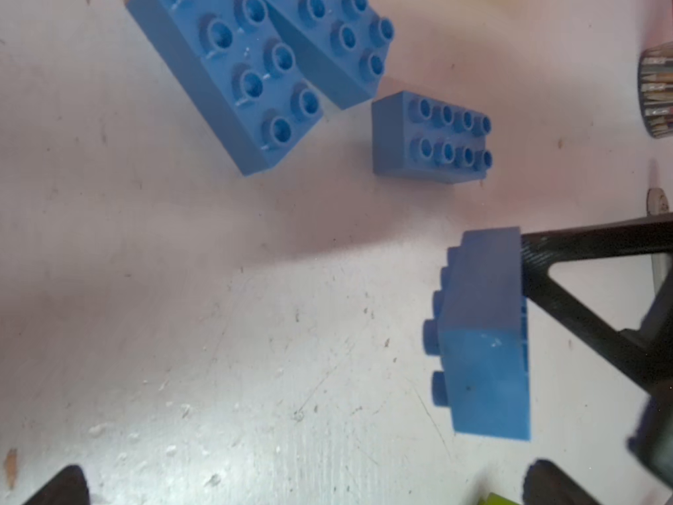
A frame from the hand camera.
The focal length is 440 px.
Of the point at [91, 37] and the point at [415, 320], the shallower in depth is the point at [91, 37].
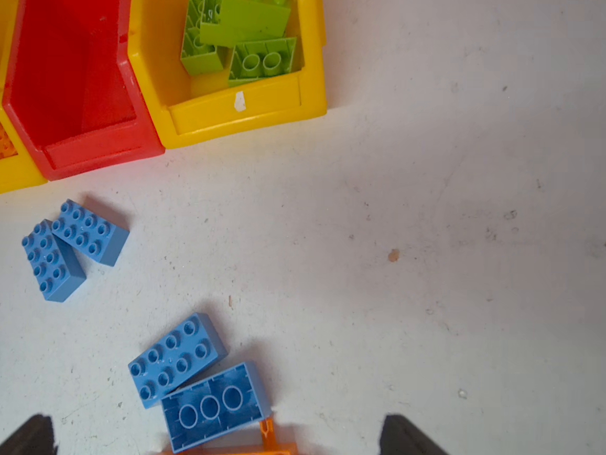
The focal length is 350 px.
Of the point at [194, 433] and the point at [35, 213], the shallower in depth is the point at [194, 433].
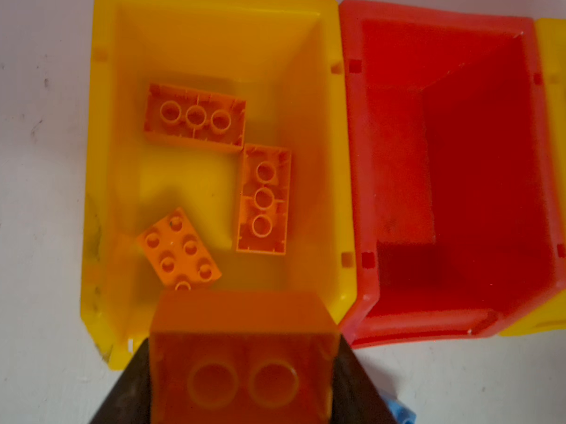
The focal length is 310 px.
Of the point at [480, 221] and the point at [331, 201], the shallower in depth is the point at [331, 201].
